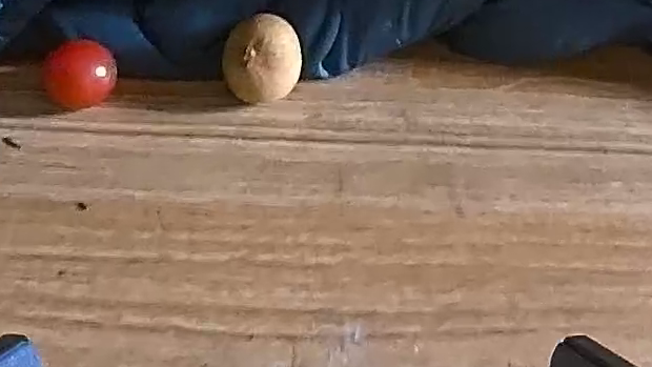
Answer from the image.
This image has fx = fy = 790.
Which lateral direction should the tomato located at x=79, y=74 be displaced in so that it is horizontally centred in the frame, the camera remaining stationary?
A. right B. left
A. right
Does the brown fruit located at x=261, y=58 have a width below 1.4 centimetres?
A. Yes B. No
B. No
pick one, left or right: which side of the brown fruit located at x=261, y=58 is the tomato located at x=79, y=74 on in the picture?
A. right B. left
B. left
